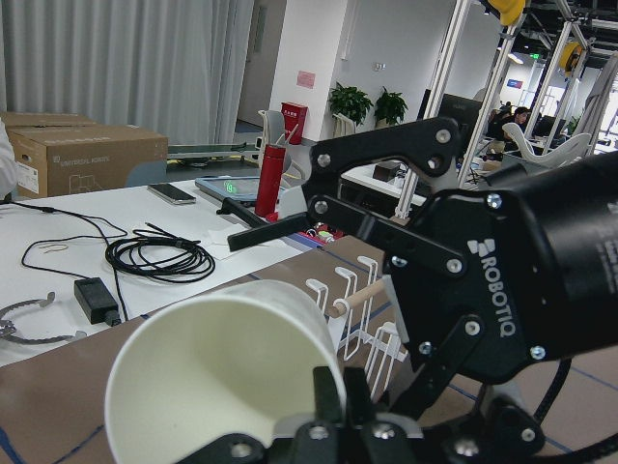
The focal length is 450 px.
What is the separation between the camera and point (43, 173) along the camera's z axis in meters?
2.553

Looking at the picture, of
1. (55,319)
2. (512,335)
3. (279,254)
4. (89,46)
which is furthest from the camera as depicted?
(89,46)

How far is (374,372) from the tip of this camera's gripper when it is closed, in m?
0.535

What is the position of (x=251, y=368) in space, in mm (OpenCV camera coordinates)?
(-29, 65, 215)

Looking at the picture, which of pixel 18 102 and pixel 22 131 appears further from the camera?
pixel 18 102

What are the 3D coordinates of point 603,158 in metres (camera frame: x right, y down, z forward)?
(0.111, -0.029, 0.170)

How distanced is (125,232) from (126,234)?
0.53 inches

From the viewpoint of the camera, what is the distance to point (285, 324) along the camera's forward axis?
0.210m

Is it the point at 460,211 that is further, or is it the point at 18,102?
the point at 18,102

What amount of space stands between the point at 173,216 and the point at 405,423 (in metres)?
1.211

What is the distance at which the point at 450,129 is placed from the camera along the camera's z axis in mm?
177

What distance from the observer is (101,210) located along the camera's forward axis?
1.193m

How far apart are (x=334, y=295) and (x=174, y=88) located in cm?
374.2

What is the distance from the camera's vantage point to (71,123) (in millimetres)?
3088

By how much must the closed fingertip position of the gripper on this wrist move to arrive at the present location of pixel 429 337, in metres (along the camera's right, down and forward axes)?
(0.035, -0.015, 0.022)

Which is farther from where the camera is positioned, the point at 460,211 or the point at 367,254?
the point at 367,254

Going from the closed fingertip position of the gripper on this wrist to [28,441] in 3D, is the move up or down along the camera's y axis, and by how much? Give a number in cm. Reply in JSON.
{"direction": "down", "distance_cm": 15.1}

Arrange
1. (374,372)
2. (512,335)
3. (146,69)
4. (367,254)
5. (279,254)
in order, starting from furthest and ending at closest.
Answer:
(146,69), (279,254), (367,254), (374,372), (512,335)

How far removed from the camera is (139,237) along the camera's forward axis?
1.054 metres

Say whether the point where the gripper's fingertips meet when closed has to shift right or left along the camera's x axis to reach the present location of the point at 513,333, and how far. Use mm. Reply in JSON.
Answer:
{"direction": "right", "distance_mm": 66}

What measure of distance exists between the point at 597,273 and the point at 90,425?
50.9 cm

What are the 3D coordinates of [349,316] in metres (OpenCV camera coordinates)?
(0.044, 0.096, 0.521)

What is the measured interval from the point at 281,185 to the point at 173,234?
48.4 centimetres

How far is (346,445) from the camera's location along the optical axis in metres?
0.125

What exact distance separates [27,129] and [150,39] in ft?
4.772

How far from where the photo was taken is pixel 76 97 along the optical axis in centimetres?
341.4

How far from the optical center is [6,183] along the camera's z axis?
128.0cm
